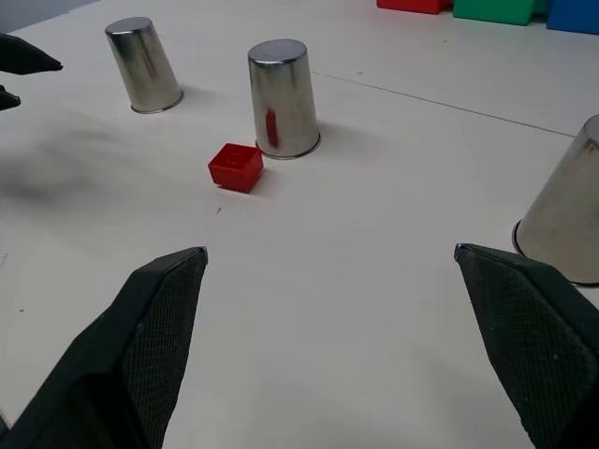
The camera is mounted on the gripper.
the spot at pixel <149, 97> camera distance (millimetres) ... 387
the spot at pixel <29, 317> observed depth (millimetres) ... 229
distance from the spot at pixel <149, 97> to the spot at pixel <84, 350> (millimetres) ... 381
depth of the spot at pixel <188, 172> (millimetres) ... 315
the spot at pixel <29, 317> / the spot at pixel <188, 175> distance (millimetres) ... 151
